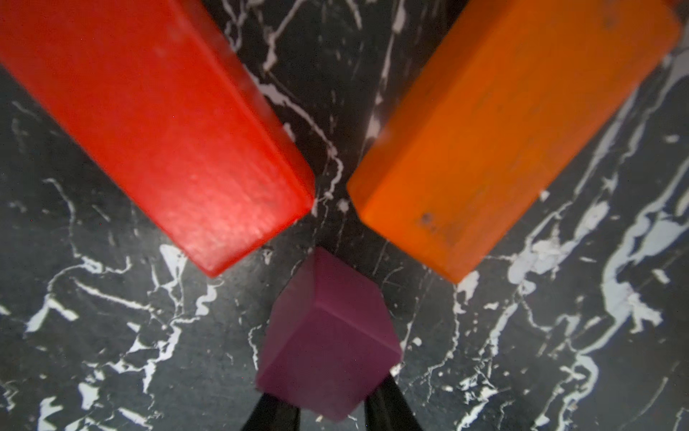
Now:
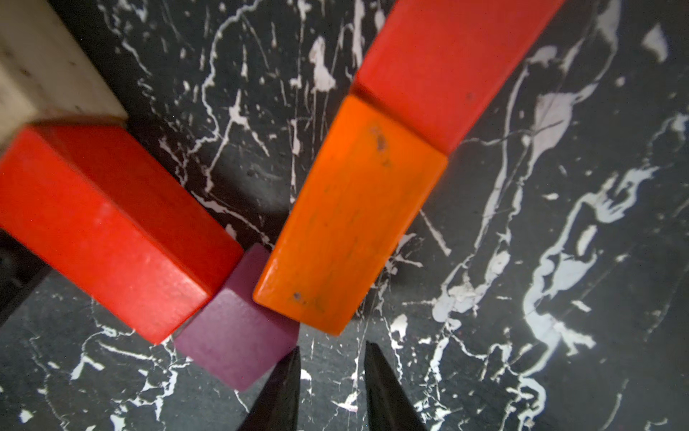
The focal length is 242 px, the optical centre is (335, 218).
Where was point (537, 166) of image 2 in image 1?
[668, 96]
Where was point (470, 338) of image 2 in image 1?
[540, 305]
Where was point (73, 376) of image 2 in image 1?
[30, 327]
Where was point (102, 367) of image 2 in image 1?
[75, 317]
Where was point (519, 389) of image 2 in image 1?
[573, 368]
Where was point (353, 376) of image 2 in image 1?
[402, 344]
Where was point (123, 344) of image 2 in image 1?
[110, 285]
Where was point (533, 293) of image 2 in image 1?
[618, 257]
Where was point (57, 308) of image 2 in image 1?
[16, 224]
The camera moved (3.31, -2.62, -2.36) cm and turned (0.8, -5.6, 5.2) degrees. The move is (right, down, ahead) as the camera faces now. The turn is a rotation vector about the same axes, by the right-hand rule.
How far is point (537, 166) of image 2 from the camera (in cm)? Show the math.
Same point in image 1: (668, 96)
Lens distortion: small, but non-square pixels can throw off triangulation
Depth ≈ 9.0 cm
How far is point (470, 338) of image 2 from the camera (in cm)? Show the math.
Same point in image 1: (540, 305)
Lens distortion: small, but non-square pixels can throw off triangulation
Depth ≈ 11.4 cm
